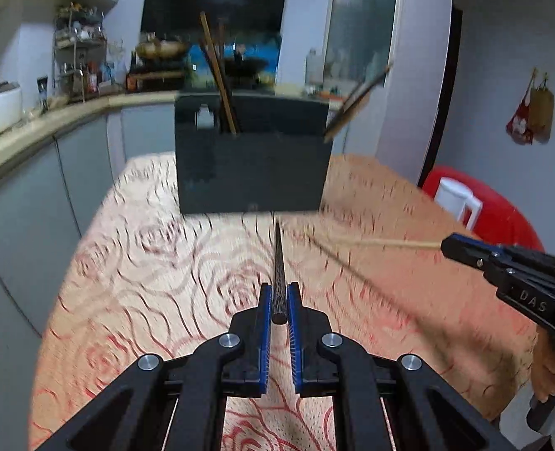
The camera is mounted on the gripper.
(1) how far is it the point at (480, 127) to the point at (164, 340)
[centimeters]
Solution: ~245.7 cm
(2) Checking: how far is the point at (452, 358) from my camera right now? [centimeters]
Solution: ~18.5 cm
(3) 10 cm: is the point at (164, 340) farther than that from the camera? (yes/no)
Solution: yes
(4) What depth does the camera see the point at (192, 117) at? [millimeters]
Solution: ~277 mm
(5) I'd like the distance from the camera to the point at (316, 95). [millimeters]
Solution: ~1215 mm
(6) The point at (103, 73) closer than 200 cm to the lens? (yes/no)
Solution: yes
